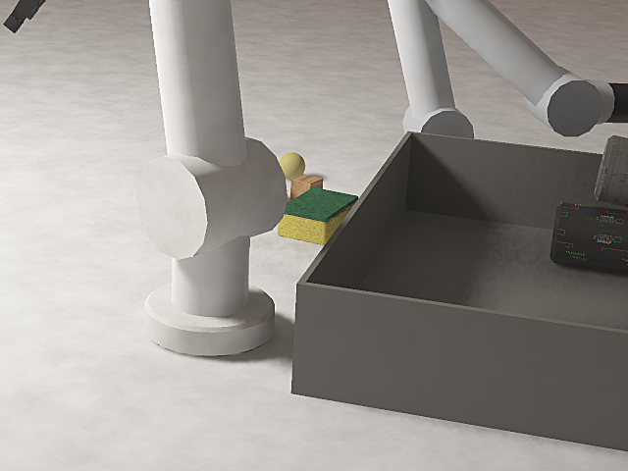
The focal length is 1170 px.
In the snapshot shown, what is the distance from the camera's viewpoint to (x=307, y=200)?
161.2 centimetres

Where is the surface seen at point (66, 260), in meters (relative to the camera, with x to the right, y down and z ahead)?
(-0.312, 0.031, 1.468)

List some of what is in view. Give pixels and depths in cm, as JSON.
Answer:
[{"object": "sponge", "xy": [315, 215], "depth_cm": 155.7}]

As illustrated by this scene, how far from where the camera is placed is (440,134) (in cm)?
166.5

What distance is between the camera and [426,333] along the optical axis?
1.112 meters

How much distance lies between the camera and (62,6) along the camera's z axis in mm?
3141

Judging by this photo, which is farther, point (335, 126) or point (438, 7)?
point (335, 126)

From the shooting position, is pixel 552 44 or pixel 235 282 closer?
pixel 235 282

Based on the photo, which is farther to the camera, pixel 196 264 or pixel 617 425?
pixel 196 264

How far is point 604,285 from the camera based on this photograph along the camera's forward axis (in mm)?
1477

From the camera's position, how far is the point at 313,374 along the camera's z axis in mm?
1157

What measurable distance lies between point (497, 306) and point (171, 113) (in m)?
0.467

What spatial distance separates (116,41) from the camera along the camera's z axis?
2.743 metres

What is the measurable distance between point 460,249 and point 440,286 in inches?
5.34

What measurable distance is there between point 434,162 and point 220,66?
56.3 cm

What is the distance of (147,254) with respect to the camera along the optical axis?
4.924 feet

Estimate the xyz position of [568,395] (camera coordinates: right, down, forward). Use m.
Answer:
(0.239, 0.151, 1.096)

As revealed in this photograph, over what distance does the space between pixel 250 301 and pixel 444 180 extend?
1.602 feet
